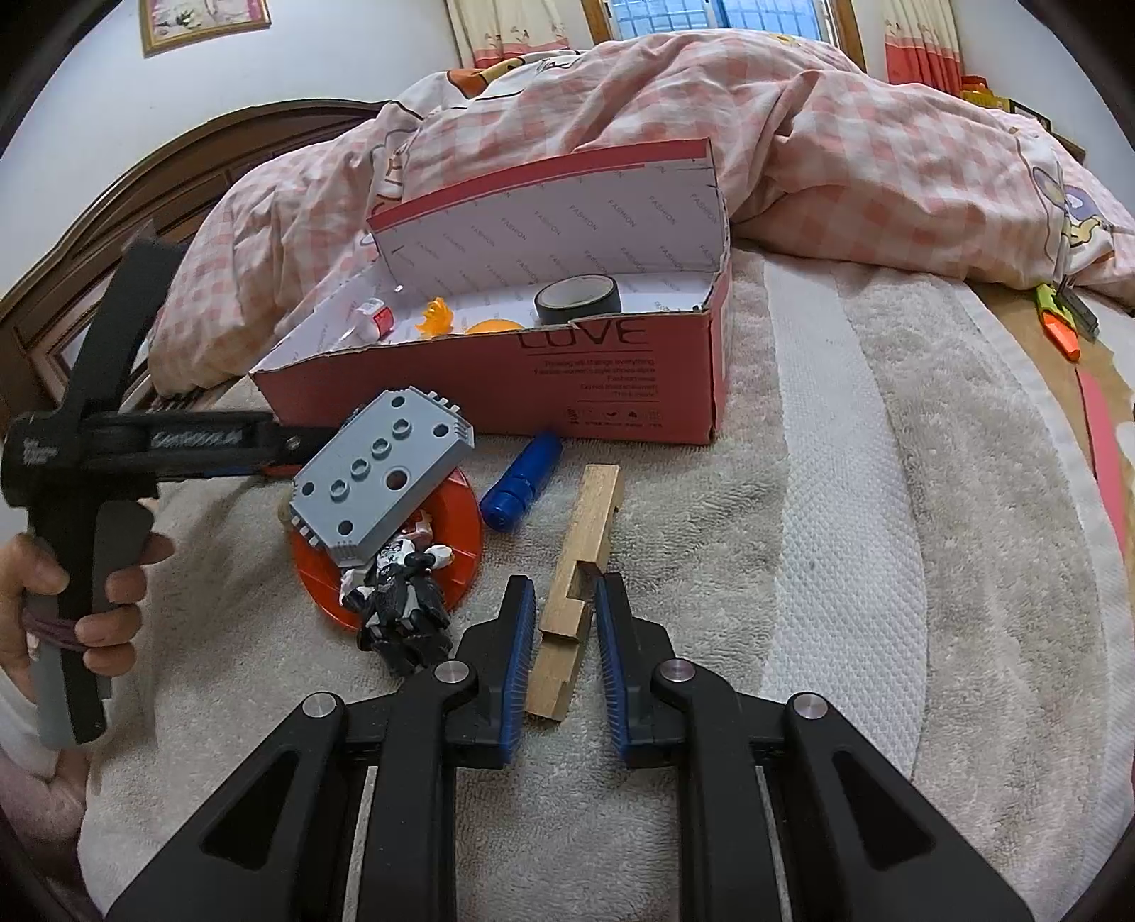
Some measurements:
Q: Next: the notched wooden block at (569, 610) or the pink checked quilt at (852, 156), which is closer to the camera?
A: Should be the notched wooden block.
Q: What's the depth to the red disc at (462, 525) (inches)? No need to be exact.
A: It's 5 inches away.
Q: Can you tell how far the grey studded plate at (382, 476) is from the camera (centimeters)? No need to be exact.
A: Roughly 13 centimeters.
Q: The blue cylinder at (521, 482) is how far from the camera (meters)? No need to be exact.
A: It's about 0.14 meters away.
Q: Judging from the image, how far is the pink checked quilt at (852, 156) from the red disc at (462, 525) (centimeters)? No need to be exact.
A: Best guess: 29 centimeters.
